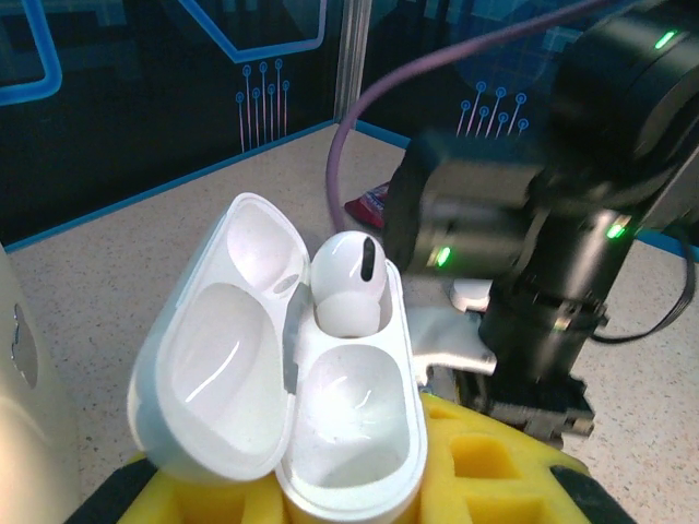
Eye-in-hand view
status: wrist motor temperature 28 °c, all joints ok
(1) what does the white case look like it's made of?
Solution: it looks like smooth, glossy plastic.
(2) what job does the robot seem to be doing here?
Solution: it seems to be putting earbuds into their case or taking them out.
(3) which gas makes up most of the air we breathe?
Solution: nitrogen
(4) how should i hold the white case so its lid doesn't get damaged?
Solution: gently, without forcing the hinge
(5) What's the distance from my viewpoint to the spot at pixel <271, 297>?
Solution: Around 0.072 m.
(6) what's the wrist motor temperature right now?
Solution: 28 °c
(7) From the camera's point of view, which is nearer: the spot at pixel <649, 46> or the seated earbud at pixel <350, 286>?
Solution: Looks like the seated earbud at pixel <350, 286>.
